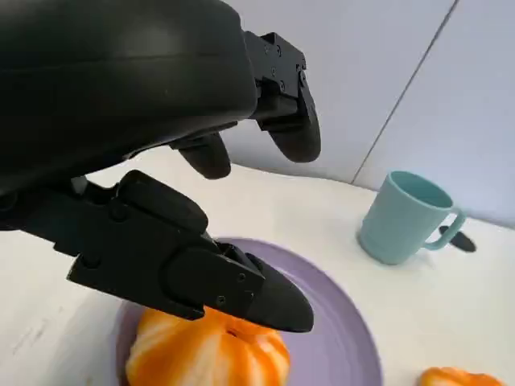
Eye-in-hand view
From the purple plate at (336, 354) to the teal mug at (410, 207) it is 17.2 cm.
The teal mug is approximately 10.0 cm in width.
